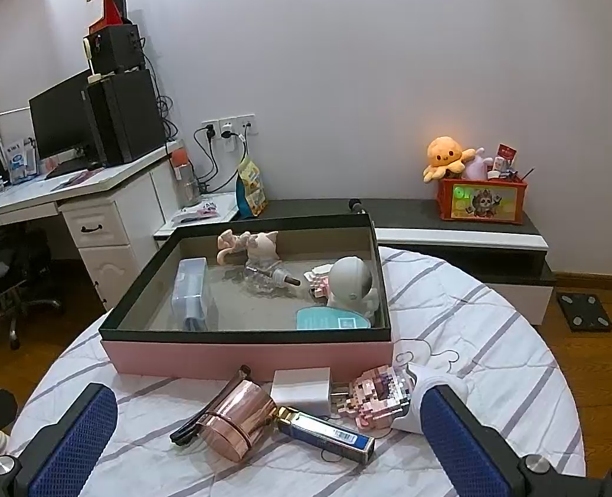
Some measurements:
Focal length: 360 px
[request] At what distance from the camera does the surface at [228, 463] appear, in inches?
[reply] 9.5 in.
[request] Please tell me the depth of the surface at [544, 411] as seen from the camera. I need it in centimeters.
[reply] 24.0 cm.
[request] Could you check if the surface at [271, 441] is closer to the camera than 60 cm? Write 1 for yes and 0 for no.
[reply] 1
